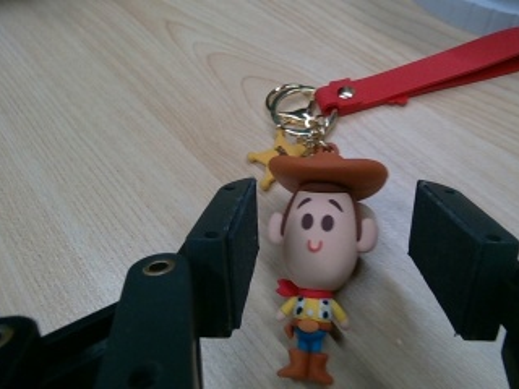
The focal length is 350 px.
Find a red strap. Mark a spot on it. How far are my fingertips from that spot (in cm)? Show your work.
Where the fingertips would meet: pixel (333, 214), depth ≈ 11.2 cm
Red strap: pixel (510, 51), depth ≈ 15.7 cm
Forward = object depth − fingertip depth = 15.7 − 11.2 = 4.5 cm
Right of the fingertips ≈ 8.3 cm
Down from the fingertips ≈ -7.1 cm
Straight-line distance = √(forward² + right² + down²) = √(4.5² + 8.3² + (-7.1)²) = 11.8 cm
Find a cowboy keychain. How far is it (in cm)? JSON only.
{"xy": [325, 230], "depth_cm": 10.7}
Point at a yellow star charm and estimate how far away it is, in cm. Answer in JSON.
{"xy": [284, 148], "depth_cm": 15.1}
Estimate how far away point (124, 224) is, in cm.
14.2
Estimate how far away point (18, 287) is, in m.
0.132
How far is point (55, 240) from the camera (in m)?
0.141
